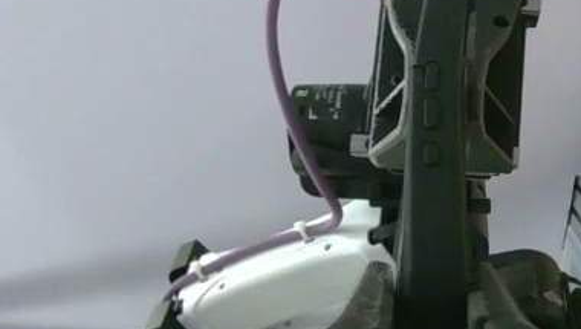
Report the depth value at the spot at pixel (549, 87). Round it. Close to 73 cm.
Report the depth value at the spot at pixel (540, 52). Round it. Close to 72 cm.
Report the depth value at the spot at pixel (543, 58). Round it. Close to 72 cm.
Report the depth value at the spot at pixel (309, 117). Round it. Close to 40 cm.
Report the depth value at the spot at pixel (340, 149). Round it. Close to 39 cm.
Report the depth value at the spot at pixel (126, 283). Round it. Close to 89 cm.
